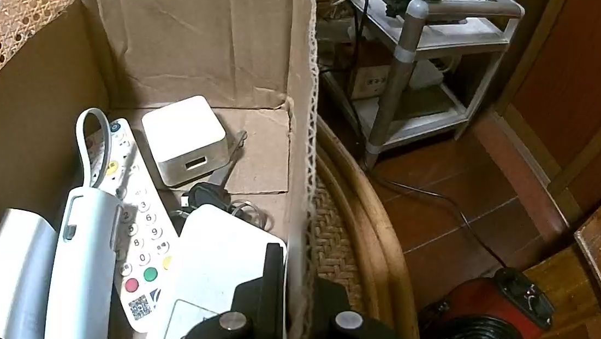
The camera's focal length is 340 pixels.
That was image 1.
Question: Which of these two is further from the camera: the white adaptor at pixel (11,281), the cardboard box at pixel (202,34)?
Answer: cardboard box

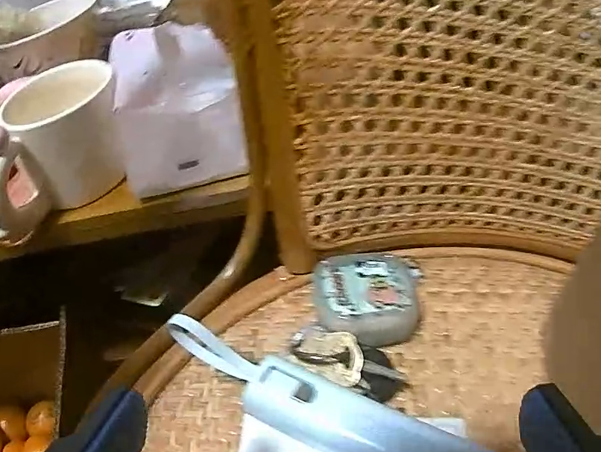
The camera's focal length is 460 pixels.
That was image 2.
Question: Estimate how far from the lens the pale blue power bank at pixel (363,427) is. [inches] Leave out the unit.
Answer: 7.0

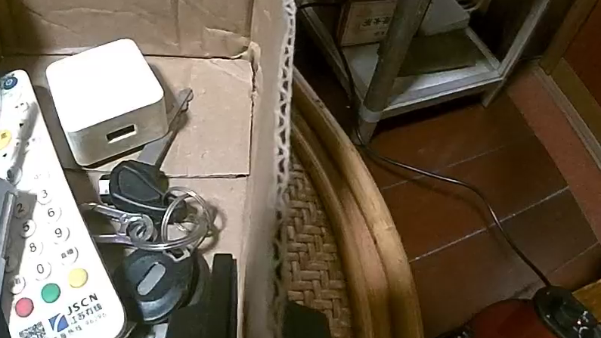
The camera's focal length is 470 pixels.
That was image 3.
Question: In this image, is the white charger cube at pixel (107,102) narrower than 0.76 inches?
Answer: No.

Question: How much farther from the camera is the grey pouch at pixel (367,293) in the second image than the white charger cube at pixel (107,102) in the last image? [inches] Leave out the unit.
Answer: 2.1

